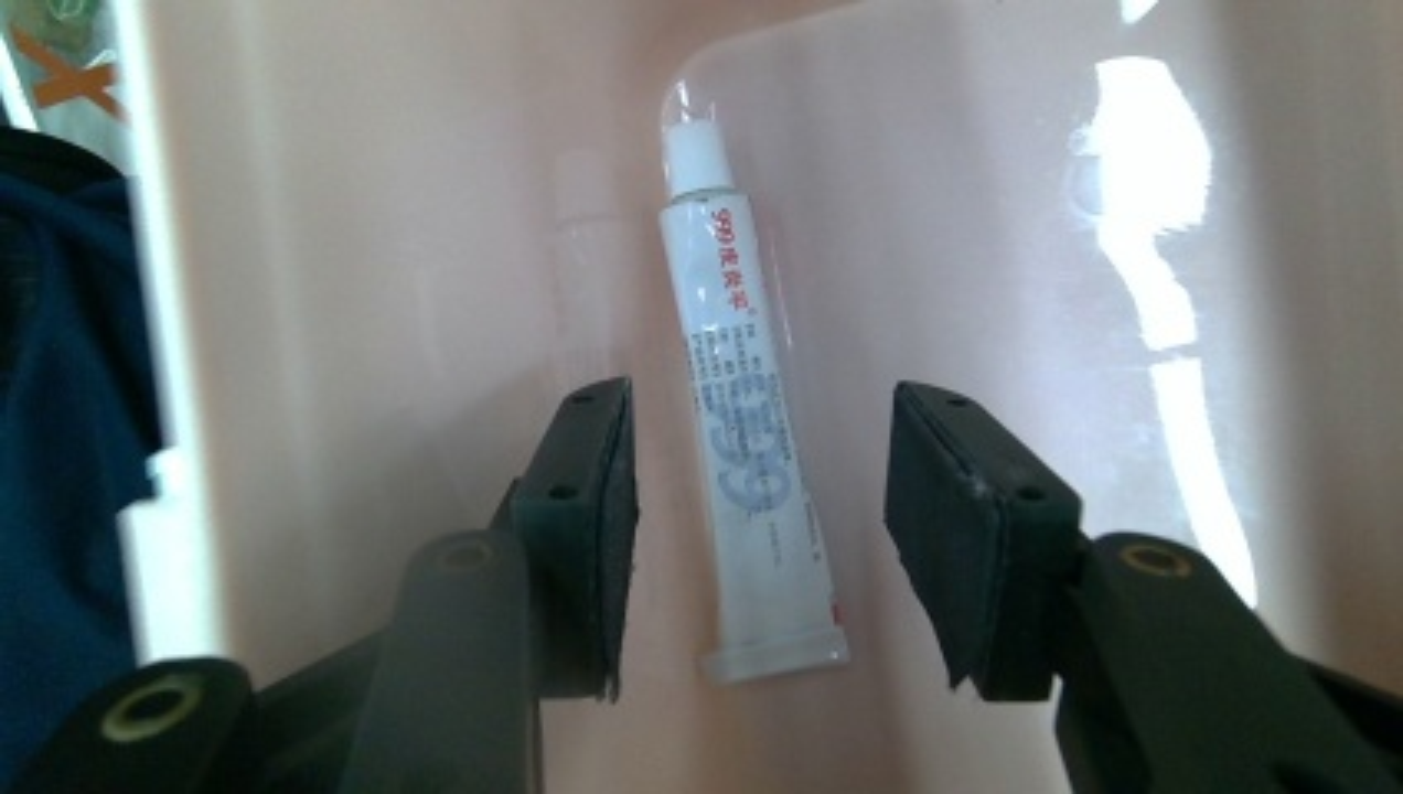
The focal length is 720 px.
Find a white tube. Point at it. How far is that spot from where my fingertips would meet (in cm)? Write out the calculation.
Where the fingertips would meet: pixel (757, 438), depth ≈ 11.2 cm
White tube: pixel (752, 461), depth ≈ 16.4 cm
Forward = object depth - fingertip depth = 16.4 - 11.2 = 5.2 cm
Right of the fingertips ≈ 0.3 cm
Down from the fingertips ≈ 0.8 cm
Straight-line distance = √(forward² + right² + down²) = √(5.2² + 0.3² + 0.8²) = 5.3 cm
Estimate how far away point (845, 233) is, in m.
0.172
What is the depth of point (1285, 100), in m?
0.143
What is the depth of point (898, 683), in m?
0.174
